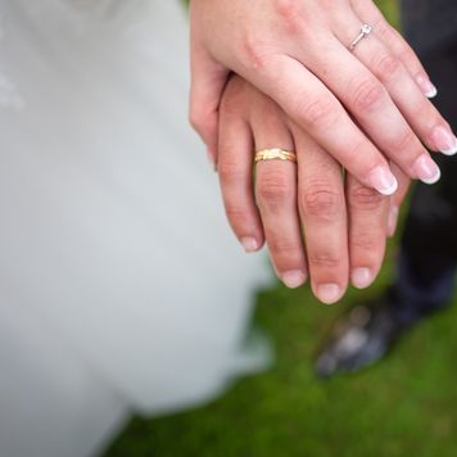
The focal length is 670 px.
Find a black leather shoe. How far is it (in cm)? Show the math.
Position in the image: (363, 336)
Opposite edges: (316, 371), (401, 310)
Size in the image = sqrt((401 - 316)^2 + (371 - 310)^2) = 105 px
Physical size: about 21.0 cm
Depth = focal length * physical size / size in the image = 670 * 21.0 / 105 = 134.0 cm
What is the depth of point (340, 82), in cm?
60.9
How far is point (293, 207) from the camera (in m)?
0.65
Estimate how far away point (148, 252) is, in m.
1.09
